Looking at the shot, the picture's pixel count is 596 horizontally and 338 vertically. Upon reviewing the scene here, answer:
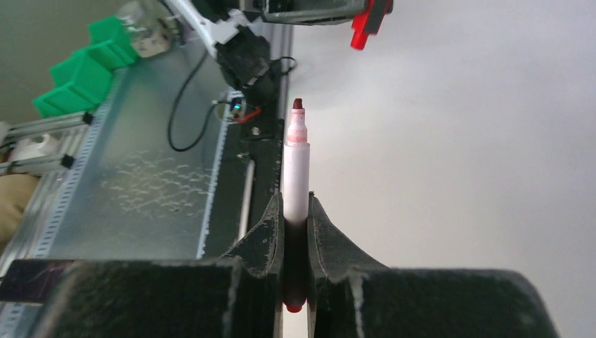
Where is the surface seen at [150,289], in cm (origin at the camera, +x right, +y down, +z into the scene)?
(-1.6, 1.3, 3.3)

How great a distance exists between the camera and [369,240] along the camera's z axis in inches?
16.60

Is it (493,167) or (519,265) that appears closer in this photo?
(519,265)

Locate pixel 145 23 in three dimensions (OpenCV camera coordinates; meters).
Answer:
(-0.381, -0.357, 0.738)

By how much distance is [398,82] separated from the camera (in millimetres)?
539

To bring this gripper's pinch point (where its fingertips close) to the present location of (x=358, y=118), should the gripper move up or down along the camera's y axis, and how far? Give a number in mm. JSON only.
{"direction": "up", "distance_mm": 104}

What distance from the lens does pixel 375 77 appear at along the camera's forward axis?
559mm

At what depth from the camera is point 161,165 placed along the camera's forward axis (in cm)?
59.9

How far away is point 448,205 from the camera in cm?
41.3

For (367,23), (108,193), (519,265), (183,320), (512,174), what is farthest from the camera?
(108,193)

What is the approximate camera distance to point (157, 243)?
20.17 inches

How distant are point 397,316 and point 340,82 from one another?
1.903ft

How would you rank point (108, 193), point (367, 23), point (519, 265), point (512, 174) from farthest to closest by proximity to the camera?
point (108, 193) → point (512, 174) → point (519, 265) → point (367, 23)

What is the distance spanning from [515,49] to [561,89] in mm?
103

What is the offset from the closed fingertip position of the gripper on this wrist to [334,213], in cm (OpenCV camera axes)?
(5.3, 4.9, 30.5)

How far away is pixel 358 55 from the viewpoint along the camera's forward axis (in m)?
0.598

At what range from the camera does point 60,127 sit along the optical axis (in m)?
0.742

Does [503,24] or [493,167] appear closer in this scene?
[493,167]

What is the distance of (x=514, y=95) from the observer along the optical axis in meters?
0.464

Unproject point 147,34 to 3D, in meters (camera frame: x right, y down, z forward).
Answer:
(-0.381, -0.335, 0.750)

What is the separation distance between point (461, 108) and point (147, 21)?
0.736 meters

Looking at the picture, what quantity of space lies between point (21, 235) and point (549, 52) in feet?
3.402

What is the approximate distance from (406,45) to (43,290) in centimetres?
78.6

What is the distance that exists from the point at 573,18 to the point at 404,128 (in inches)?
13.36

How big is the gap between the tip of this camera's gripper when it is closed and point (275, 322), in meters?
0.092

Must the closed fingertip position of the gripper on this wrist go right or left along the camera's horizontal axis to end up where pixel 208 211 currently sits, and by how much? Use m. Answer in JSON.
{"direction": "left", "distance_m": 0.155}

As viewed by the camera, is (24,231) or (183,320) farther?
(24,231)
